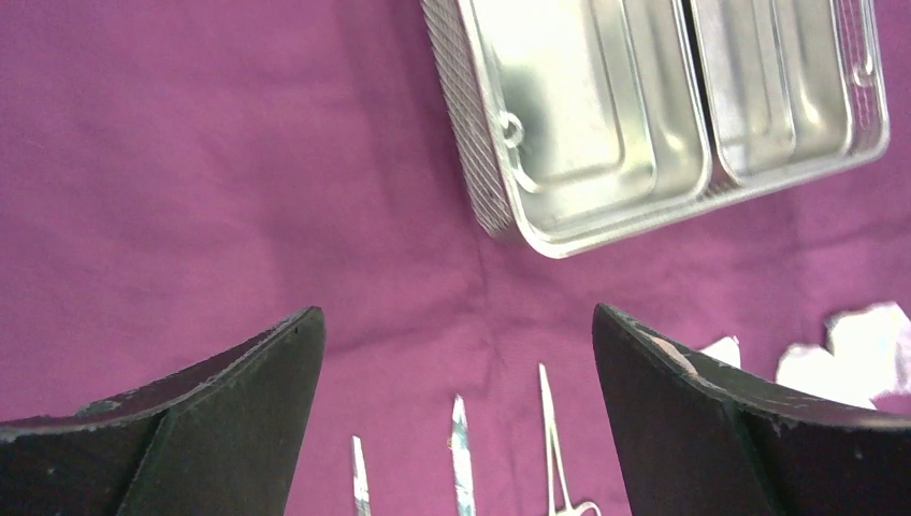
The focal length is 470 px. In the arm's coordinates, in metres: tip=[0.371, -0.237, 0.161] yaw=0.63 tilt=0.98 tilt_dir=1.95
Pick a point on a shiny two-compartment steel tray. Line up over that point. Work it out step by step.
Shiny two-compartment steel tray: pixel (574, 94)
Where the gripper would land: (375, 300)
Error right in the image ≈ 0.136 m
Error up in the image ≈ 0.144 m
Image right, in the arm's axes = (cos(yaw), sin(yaw)) = (cos(0.63), sin(0.63)) = (0.808, 0.589)
Image up, in the arm's axes = (-sin(yaw), cos(yaw)) = (-0.589, 0.808)
Move = error right × image right + error up × image up = 0.136 × (0.808, 0.589) + 0.144 × (-0.589, 0.808) = (0.025, 0.196) m
Goal = tip + move = (0.371, -0.237) + (0.025, 0.196) = (0.396, -0.041) m
Distance to move = √(0.025² + 0.196²) = 0.198 m
Lined up before moving (within 0.02 m)? 0.198 ≥ 0.02, so no
